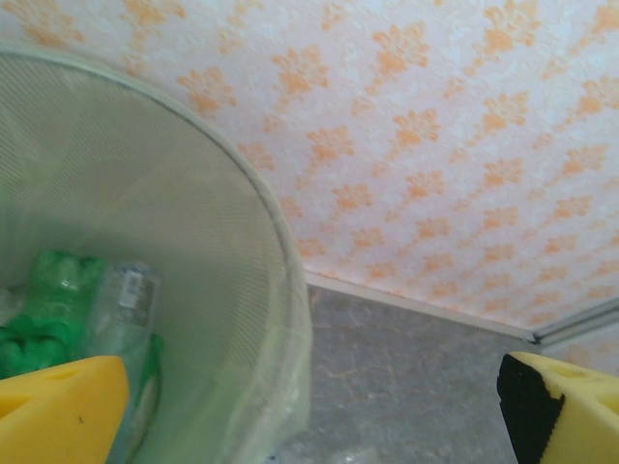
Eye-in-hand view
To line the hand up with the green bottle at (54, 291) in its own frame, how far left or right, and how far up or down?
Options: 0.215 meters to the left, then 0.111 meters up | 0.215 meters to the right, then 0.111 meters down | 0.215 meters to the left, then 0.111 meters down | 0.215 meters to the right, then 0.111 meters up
0.215 meters to the left, then 0.111 meters down
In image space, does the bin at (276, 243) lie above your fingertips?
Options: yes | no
yes
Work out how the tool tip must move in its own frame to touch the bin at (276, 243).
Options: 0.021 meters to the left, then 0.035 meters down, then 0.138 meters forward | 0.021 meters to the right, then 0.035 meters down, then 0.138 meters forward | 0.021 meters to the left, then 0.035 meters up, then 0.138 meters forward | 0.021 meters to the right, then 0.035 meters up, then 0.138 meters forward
0.021 meters to the left, then 0.035 meters down, then 0.138 meters forward
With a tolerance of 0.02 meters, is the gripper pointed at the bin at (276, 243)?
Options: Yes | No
No
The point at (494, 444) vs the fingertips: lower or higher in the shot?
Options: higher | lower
lower
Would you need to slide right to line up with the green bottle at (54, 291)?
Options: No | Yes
No
